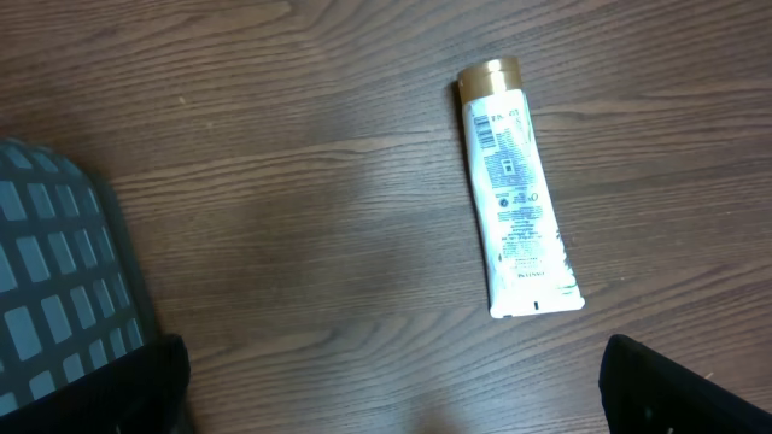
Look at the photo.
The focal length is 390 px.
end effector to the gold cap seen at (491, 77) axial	9 inches
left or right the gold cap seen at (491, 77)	right
